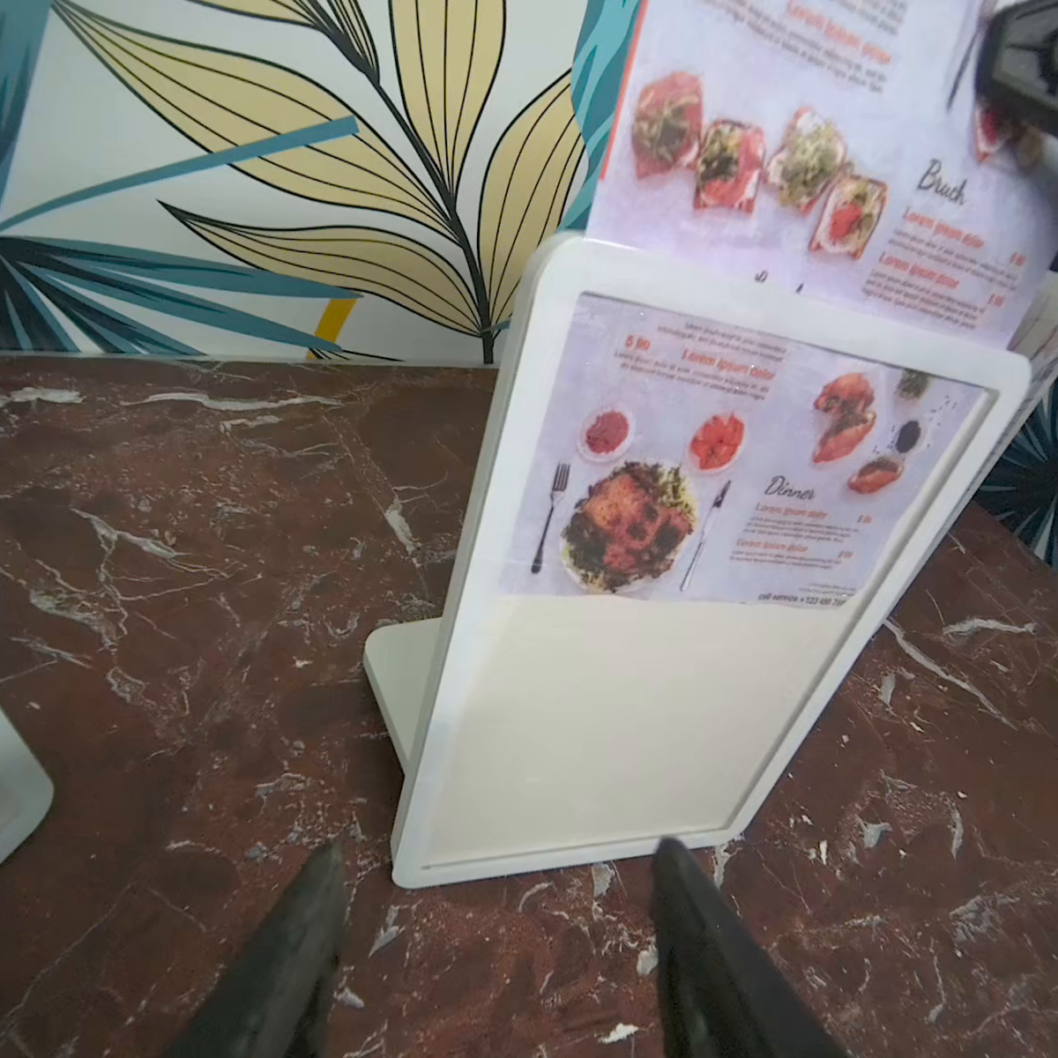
**What gripper opening do I need for the white dim sum menu at (735, 457) in inches? Roughly is fine. Number only.**
3

**Which is closer: the top red menu at (811, 163), the white dim sum menu at (735, 457)?**
top red menu

